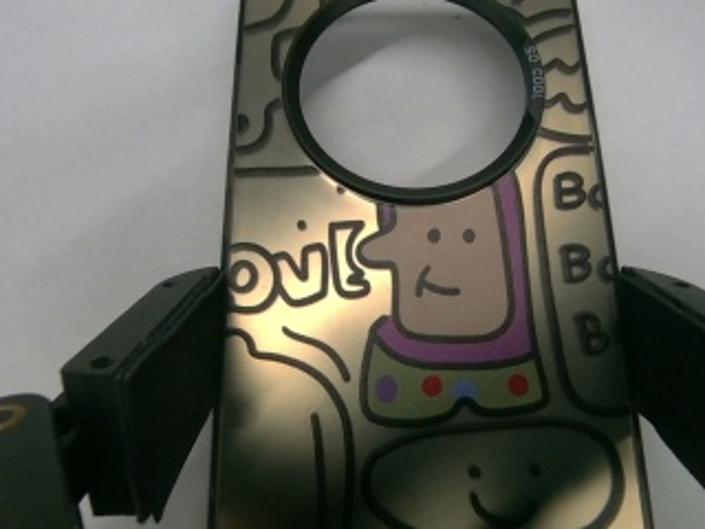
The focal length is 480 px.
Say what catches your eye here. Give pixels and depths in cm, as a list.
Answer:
- phone case [450, 441]: 7.8 cm

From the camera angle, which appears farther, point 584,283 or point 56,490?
point 584,283

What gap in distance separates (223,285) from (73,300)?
1.84 inches

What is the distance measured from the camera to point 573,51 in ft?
0.315

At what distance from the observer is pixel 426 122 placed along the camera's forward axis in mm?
119

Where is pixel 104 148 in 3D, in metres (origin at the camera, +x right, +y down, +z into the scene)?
(-0.061, -0.029, 0.119)

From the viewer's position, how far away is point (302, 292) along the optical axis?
85 millimetres

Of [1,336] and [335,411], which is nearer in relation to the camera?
[335,411]

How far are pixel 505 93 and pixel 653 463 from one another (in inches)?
3.55

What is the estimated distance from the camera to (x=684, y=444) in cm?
6.9

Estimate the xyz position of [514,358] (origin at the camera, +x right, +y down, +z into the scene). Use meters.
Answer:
(0.028, 0.016, 0.081)

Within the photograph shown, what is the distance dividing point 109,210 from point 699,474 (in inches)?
4.94

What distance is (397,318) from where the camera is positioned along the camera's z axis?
0.083 metres

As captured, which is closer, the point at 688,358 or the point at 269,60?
the point at 688,358

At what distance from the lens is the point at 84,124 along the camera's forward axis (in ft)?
0.397

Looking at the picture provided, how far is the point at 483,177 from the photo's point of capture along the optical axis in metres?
0.089

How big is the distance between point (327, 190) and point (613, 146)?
75 mm

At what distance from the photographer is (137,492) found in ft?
0.200
